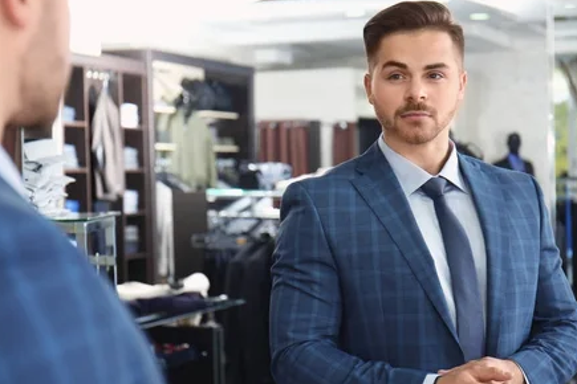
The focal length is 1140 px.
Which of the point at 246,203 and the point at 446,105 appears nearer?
the point at 446,105

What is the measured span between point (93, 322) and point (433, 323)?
1.26 m

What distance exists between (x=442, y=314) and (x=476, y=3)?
23.7 feet

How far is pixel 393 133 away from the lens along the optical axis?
200 centimetres

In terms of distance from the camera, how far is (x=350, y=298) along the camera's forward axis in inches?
73.8

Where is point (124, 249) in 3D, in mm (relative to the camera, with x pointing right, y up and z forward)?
(-1477, -518, 10249)

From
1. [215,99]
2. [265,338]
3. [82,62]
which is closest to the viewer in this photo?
[265,338]

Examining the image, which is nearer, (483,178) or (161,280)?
(483,178)

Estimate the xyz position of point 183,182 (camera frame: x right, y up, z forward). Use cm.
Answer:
(-105, 10, 1146)

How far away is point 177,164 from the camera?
451 inches

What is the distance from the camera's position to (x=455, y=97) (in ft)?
6.63

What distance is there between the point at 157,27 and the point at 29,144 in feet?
21.1

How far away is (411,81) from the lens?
198 centimetres

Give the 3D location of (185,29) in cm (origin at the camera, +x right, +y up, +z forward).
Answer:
(-93, 146, 1029)

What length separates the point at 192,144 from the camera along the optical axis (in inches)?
457

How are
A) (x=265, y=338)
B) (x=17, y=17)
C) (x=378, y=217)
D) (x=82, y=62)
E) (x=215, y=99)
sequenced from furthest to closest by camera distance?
(x=215, y=99)
(x=82, y=62)
(x=265, y=338)
(x=378, y=217)
(x=17, y=17)

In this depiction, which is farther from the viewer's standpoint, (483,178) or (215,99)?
(215,99)

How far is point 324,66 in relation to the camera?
1352cm

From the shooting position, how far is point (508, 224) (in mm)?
1943

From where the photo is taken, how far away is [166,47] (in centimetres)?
1113

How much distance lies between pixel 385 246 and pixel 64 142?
27.5ft

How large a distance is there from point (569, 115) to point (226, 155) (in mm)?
5689

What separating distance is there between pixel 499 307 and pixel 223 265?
18.2 feet
